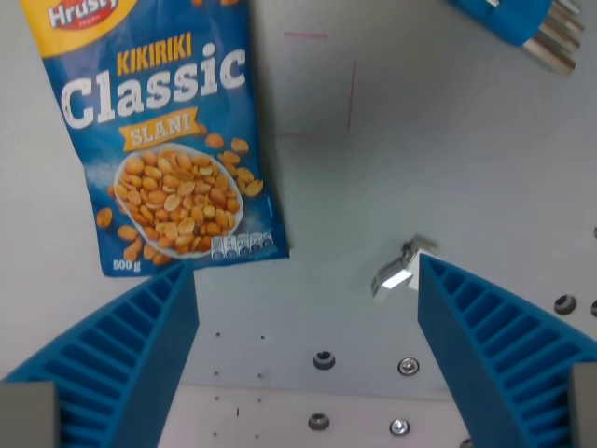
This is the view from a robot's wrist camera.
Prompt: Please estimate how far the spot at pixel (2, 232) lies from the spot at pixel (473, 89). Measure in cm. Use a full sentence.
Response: The spot at pixel (2, 232) and the spot at pixel (473, 89) sit about 35.7 cm from each other.

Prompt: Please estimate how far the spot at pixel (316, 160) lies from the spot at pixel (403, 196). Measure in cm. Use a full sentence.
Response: The spot at pixel (316, 160) and the spot at pixel (403, 196) sit about 7.0 cm from each other.

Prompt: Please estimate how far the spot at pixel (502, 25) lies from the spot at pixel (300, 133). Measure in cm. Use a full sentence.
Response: The spot at pixel (502, 25) and the spot at pixel (300, 133) sit about 14.7 cm from each other.

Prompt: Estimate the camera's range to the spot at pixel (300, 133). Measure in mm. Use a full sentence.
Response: From the viewpoint of this photo, the spot at pixel (300, 133) is 399 mm away.

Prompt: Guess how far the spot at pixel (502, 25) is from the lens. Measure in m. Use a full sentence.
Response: Measured from the camera, the spot at pixel (502, 25) is 0.363 m away.

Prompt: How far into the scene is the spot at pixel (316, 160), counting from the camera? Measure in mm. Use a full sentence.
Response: The distance between the lens and the spot at pixel (316, 160) is 406 mm.

